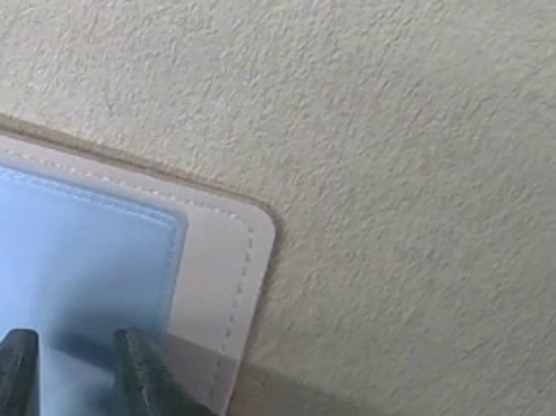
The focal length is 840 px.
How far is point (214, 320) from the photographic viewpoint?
0.483 feet

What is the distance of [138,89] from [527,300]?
0.222 ft

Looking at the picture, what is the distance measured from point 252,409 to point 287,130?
0.051 meters

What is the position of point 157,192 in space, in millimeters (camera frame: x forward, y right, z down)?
(142, -20, -3)

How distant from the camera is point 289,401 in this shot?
0.149 metres

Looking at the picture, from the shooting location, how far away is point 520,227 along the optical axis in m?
0.133

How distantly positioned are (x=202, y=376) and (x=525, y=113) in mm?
68

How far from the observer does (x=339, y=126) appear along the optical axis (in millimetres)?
133

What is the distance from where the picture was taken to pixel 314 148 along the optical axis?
0.135 metres

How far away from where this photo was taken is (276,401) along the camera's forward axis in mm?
150

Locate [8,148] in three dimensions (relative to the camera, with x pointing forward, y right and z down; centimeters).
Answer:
(14.4, -4.7, -1.1)

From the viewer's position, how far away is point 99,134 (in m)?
0.141

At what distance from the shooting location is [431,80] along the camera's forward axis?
129 mm

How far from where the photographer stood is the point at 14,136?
0.143 meters

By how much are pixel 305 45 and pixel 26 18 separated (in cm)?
4.6

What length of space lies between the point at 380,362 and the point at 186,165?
0.149 ft

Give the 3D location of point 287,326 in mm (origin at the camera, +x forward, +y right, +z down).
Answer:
(145, 1, 20)
